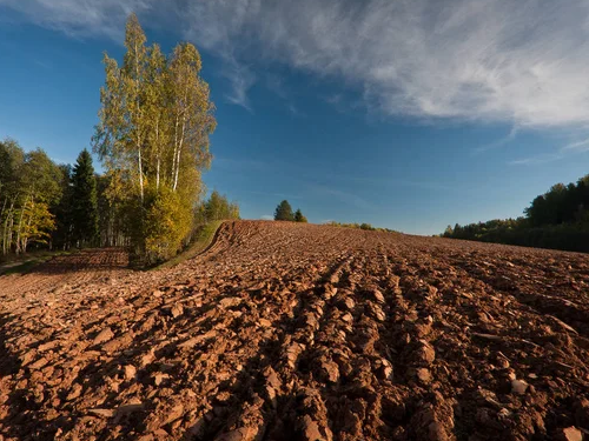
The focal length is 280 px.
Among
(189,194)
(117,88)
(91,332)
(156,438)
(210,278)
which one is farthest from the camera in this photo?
(189,194)

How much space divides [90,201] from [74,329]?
4198 centimetres

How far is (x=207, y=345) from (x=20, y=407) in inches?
87.8

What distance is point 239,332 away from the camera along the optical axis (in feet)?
15.7

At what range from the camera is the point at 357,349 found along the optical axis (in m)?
4.20

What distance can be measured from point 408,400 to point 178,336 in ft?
11.6

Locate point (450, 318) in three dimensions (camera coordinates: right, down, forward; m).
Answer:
(2.74, 1.73, 5.14)

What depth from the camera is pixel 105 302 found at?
6.67 meters

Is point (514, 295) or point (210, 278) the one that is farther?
point (210, 278)

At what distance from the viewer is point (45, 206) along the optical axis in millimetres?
31876

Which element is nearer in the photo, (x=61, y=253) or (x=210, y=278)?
(x=210, y=278)

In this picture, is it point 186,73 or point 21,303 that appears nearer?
point 21,303

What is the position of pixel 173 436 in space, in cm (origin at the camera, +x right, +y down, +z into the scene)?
(-115, 204, 254)

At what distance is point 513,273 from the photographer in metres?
8.20

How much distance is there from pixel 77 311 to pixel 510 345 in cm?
829

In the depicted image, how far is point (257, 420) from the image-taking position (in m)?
2.78

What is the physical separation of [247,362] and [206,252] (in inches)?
593

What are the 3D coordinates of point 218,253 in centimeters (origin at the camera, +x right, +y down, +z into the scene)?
(-479, 206, 1690)

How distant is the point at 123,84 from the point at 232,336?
18118 mm

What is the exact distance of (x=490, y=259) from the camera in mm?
10711

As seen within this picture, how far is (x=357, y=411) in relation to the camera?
287cm

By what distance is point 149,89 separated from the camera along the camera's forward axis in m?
16.5

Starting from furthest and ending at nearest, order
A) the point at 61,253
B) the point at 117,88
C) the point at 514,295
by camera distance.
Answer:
the point at 61,253 > the point at 117,88 > the point at 514,295
